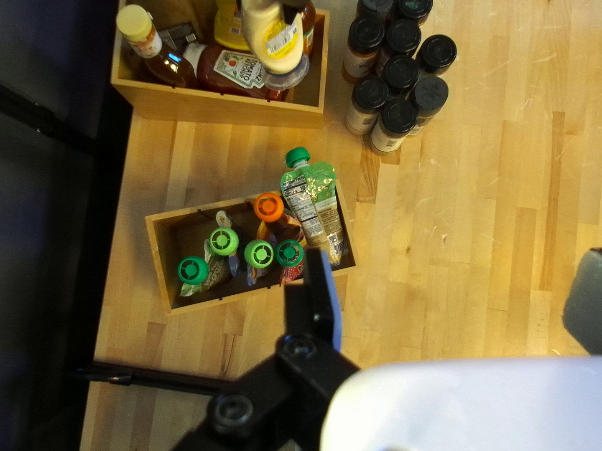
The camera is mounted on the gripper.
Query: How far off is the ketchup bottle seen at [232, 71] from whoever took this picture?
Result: ~60.4 cm
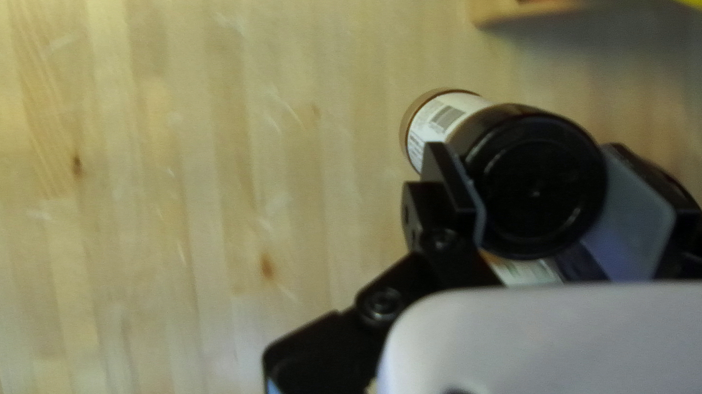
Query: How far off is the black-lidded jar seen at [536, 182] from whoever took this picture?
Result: ~15.5 cm
